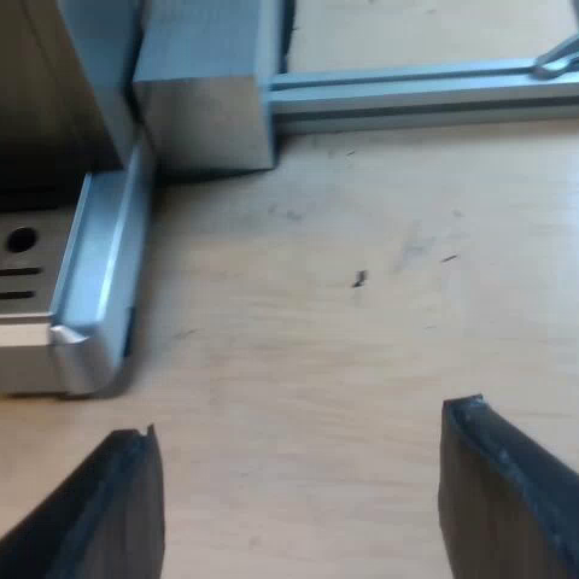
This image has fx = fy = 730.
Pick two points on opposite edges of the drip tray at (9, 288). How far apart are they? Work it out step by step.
Actual size ≈ 12.3 cm
Opposite edges: (16, 187), (16, 392)
Apparent size = 392 - 187 = 205 px
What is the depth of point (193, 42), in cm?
46.7
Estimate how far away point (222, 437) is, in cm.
39.2
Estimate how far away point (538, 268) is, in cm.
42.9
